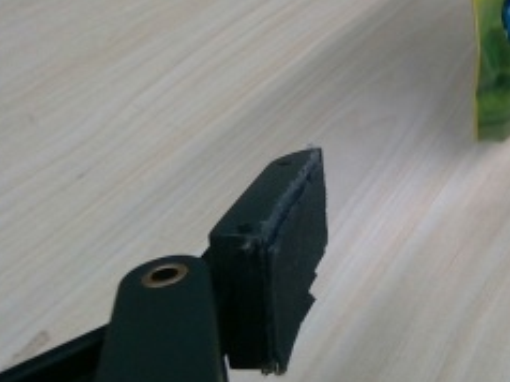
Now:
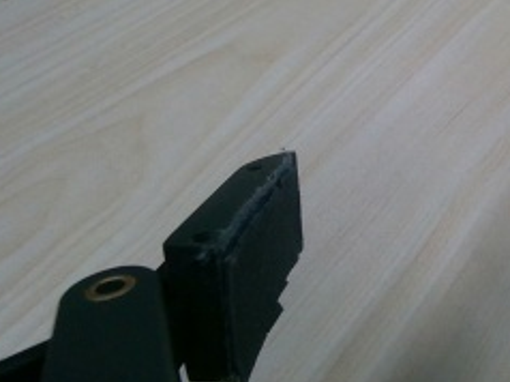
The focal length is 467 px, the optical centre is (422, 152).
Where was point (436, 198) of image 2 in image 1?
[442, 335]
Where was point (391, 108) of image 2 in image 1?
[401, 255]
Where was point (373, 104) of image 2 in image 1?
[387, 252]
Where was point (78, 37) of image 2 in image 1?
[142, 208]
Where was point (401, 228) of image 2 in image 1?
[418, 365]
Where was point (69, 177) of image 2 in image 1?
hidden
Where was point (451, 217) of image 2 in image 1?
[455, 351]
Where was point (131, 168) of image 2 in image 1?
hidden
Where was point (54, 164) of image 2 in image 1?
hidden
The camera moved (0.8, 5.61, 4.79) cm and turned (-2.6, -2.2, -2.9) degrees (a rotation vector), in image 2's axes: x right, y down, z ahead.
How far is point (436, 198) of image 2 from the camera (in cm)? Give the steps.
Match in image 1: (442, 335)
Lens distortion: small
Without the rotation = (442, 335) rotated by (2.6, 2.2, 2.9) degrees = (451, 313)
Shift in y = 313 - 198 = 115 px
Pixels from centre = 313 - 152 = 161 px
Depth = (focal length * move down - pixels from centre * move ahead) / shift = (467 * 5.61 - 161 * 4.79) / 115 = (2619.87 - 771.19) / 115 = 1848.68 / 115 = 16.1 cm
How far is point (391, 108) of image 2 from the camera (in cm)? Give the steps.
Match in image 1: (401, 255)
Lens distortion: small
Without the rotation = (401, 255) rotated by (2.6, 2.2, 2.9) degrees = (414, 232)
Shift in y = 232 - 108 = 124 px
Pixels from centre = 232 - 152 = 80 px
Depth = (focal length * move down - pixels from centre * move ahead) / shift = (467 * 5.61 - 80 * 4.79) / 124 = (2619.87 - 383.2) / 124 = 2236.67 / 124 = 18.0 cm
